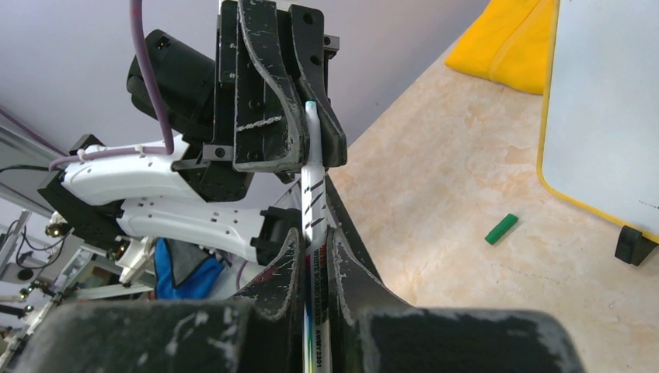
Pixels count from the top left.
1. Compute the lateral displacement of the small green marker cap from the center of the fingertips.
21.0 centimetres right
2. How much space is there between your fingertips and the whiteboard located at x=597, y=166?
28.5 centimetres
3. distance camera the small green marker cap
38.2 centimetres
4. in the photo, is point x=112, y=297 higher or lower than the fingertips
lower
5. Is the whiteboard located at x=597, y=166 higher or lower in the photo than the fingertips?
higher
